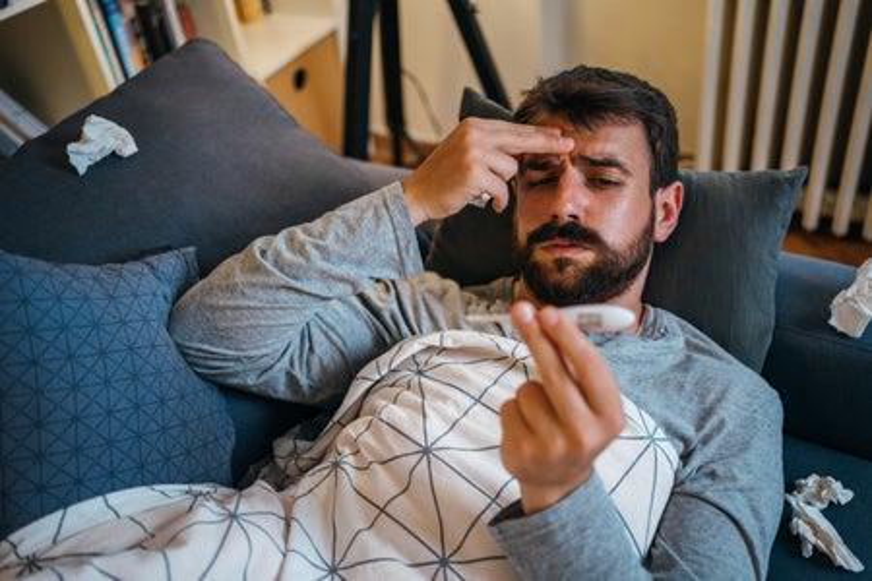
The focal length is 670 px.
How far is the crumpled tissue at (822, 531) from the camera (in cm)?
98.2
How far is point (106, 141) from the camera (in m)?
1.096
